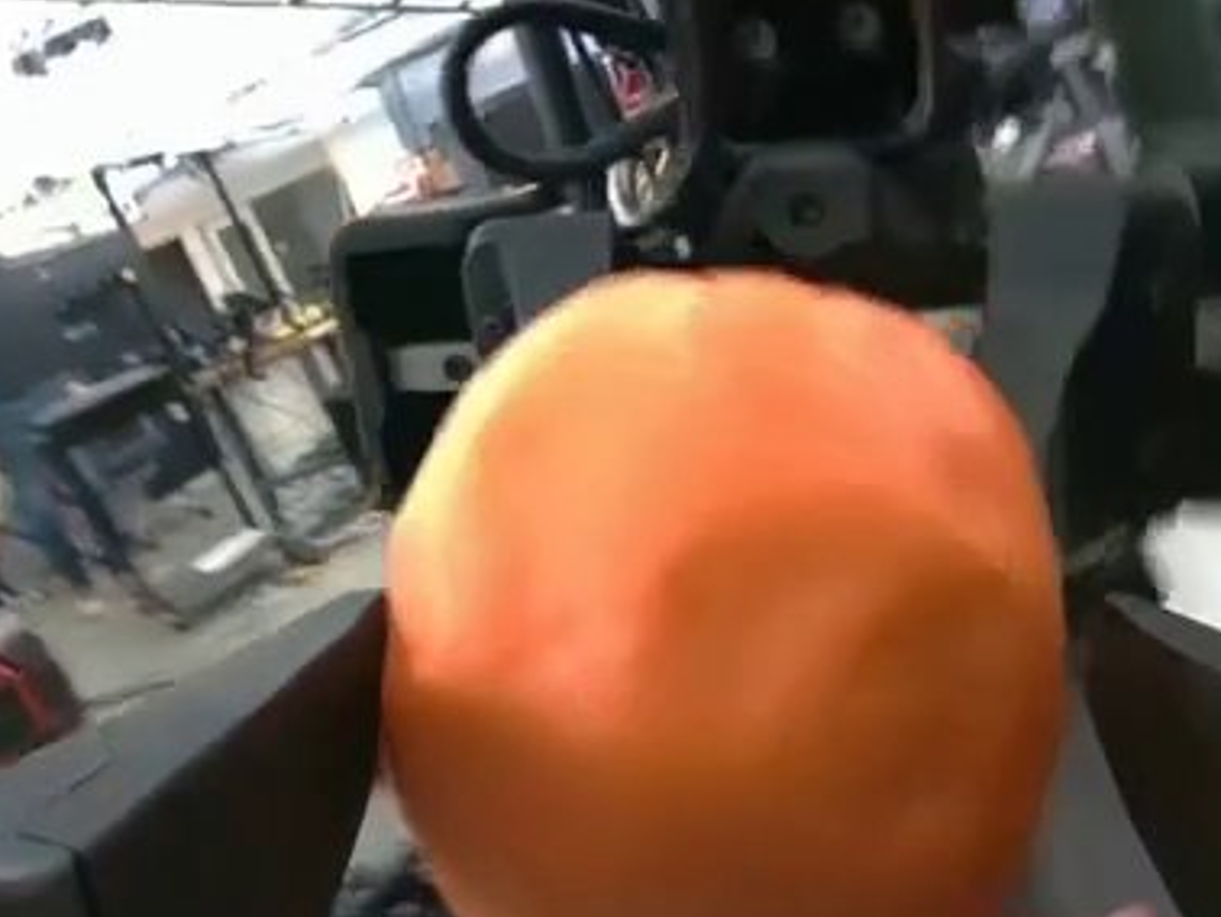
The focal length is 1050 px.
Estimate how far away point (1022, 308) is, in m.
0.147
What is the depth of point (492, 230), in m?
0.184
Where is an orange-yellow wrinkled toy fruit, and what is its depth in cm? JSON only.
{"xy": [728, 595], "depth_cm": 8.5}
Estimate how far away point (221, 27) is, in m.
4.597
